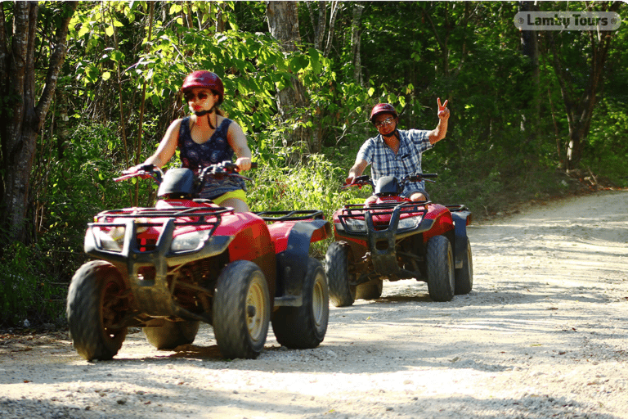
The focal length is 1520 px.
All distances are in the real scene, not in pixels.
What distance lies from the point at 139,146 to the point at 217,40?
232 centimetres

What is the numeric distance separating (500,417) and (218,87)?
15.9 ft

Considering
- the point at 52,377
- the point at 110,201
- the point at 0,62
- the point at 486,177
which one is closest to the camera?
the point at 52,377

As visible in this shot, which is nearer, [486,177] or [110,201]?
[110,201]

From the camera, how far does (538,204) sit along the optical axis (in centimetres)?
4603

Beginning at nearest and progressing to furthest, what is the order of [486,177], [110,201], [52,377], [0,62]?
[52,377] → [0,62] → [110,201] → [486,177]

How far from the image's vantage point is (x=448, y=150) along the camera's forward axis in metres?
47.9

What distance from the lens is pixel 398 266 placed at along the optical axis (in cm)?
1666

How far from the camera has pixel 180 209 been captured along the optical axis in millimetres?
10016

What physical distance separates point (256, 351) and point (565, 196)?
4109 centimetres

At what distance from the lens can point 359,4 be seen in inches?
1612

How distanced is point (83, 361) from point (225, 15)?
8.26 metres

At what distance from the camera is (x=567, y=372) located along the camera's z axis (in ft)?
30.2

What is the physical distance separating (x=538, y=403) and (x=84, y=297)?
3.24 meters

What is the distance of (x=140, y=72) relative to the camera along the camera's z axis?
16.7m

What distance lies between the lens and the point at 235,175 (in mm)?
10523

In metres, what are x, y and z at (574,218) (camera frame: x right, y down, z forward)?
(6.42, 0.21, 37.56)

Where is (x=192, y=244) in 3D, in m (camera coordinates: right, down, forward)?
(-0.76, 0.22, 9.48)

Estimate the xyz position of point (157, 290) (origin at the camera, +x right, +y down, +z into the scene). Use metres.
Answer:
(-0.97, 0.50, 9.41)

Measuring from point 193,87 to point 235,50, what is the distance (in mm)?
5212

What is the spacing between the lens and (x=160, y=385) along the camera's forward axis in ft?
27.6

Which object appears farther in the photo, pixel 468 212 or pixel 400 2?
pixel 400 2
